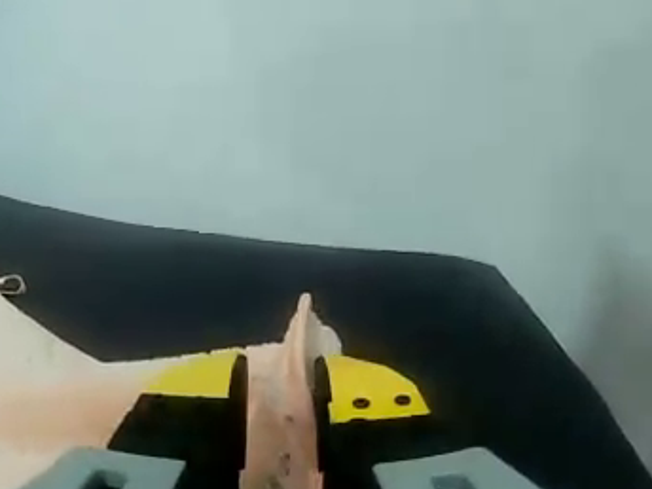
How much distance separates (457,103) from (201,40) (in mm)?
400

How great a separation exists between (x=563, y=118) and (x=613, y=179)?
0.121 meters

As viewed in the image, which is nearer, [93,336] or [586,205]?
[93,336]

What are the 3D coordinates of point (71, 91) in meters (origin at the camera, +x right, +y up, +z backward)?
(-0.490, 0.277, -0.611)

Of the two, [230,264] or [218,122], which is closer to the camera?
[230,264]

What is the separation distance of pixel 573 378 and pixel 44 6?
40.69 inches

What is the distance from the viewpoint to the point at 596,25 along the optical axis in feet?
1.357

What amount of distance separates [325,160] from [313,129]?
0.150ft

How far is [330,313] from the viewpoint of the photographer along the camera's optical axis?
0.328 metres

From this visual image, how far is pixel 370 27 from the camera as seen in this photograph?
1.612 ft

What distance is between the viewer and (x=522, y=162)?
495mm

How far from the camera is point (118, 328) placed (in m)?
0.250

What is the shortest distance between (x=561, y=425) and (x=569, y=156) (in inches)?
17.03

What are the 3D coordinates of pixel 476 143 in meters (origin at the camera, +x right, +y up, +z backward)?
(0.207, 0.130, -0.502)

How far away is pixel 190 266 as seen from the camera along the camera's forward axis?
1.375 ft

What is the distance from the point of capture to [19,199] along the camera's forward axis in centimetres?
68.2

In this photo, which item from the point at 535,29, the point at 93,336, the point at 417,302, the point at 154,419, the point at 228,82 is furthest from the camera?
the point at 228,82

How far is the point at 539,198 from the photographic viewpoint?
0.501 meters

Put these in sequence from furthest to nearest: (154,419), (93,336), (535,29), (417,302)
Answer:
(535,29)
(417,302)
(93,336)
(154,419)

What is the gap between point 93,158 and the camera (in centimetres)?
62.9

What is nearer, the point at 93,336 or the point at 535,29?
the point at 93,336

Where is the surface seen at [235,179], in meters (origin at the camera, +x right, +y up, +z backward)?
(-0.135, 0.097, -0.582)

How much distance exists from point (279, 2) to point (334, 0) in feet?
0.276
